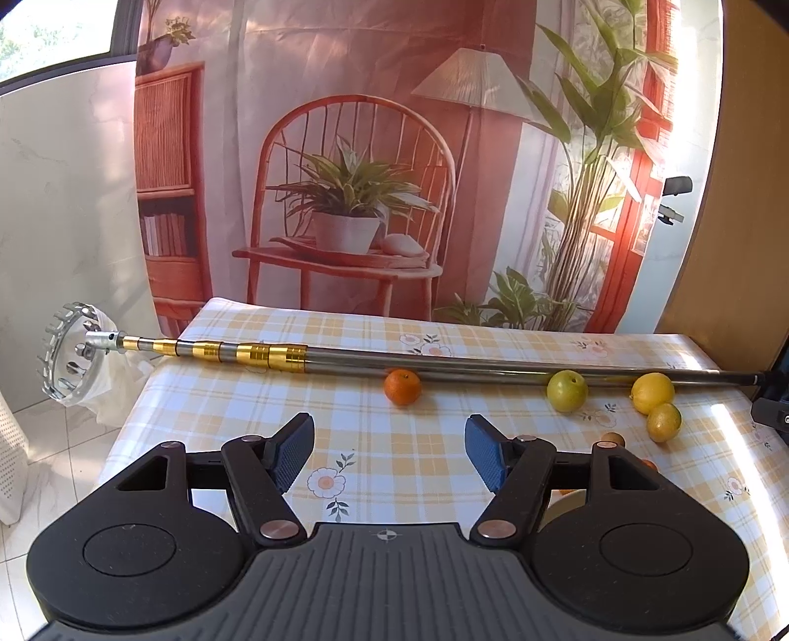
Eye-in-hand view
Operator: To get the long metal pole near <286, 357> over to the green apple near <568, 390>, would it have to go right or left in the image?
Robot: Right.
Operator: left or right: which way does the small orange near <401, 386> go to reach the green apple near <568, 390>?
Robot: Right.
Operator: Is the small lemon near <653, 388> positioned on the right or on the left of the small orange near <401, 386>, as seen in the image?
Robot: Right.
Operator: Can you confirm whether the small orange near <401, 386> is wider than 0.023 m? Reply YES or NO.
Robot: YES.
